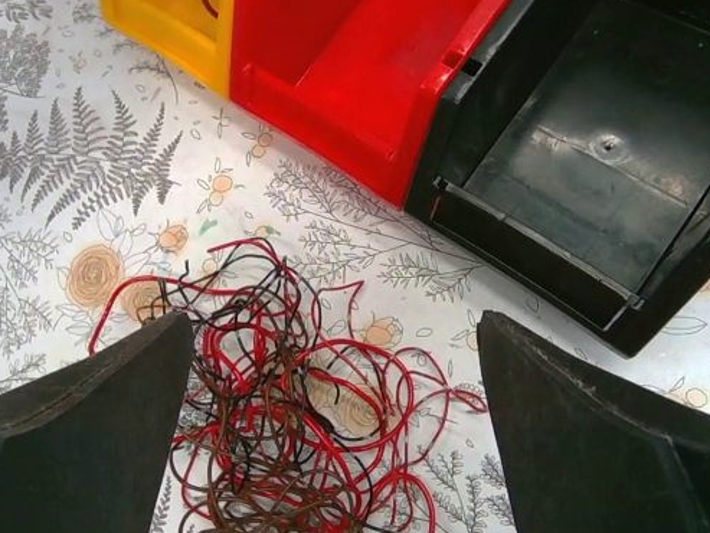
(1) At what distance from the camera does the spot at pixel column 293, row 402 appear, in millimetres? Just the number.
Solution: 283
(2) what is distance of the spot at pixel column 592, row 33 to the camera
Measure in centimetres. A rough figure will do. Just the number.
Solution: 30
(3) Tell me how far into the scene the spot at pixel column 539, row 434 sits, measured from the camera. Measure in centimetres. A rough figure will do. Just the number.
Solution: 11
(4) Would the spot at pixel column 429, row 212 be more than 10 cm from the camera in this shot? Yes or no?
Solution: yes
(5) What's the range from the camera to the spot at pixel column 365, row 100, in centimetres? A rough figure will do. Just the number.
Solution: 33
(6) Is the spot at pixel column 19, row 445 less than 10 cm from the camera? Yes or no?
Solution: yes
